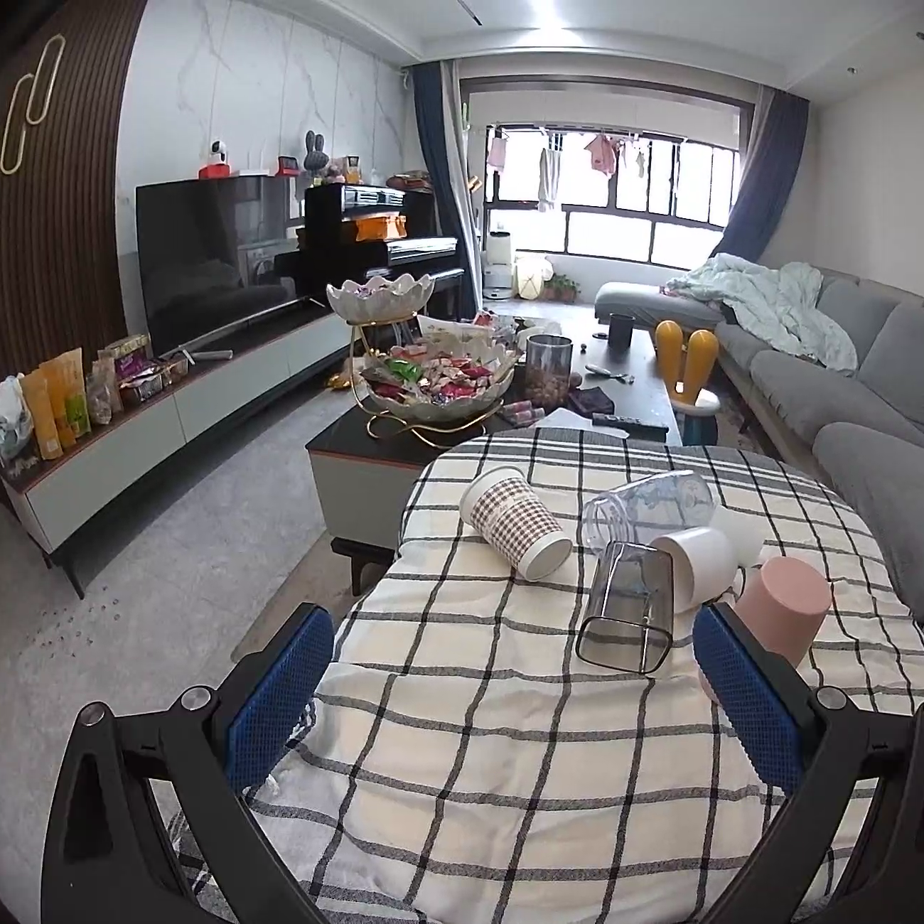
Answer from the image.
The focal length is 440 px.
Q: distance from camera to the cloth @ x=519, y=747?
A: 10.0 inches
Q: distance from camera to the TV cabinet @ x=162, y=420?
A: 43.1 inches
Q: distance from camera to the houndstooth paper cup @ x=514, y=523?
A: 14.7 inches
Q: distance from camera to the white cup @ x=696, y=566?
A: 12.8 inches
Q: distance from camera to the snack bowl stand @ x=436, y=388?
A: 29.9 inches
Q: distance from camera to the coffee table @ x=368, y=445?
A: 30.3 inches
